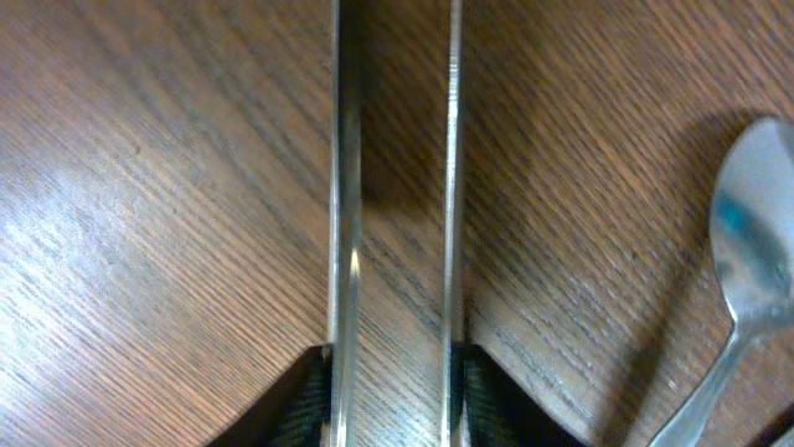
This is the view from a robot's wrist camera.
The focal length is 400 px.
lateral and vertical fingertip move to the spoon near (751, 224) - Right: 7.9 cm, up: 3.3 cm.
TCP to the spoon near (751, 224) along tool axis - 0.9 cm.
